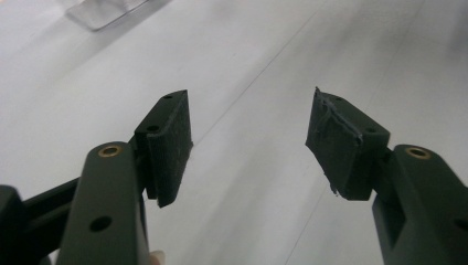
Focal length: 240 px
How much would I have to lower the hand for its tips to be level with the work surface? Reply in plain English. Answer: The tool tip's height over the work surface is 6.8 cm.
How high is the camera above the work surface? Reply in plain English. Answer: The lens's height over the work surface is 15.8 cm.
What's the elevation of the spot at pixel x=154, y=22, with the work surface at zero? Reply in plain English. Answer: Measured up from the work surface, the spot at pixel x=154, y=22 is at 0.0 cm.
